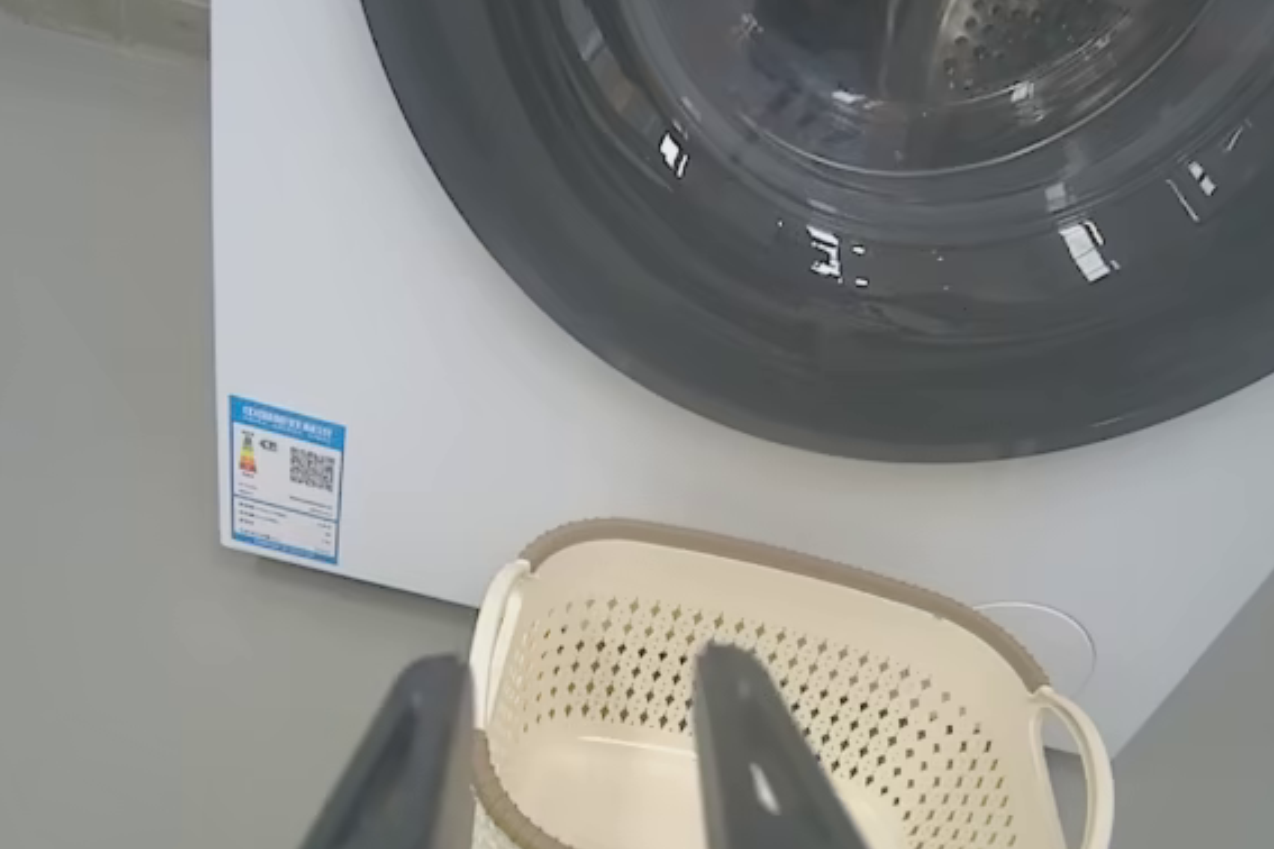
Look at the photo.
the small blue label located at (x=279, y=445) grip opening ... 7 centimetres.
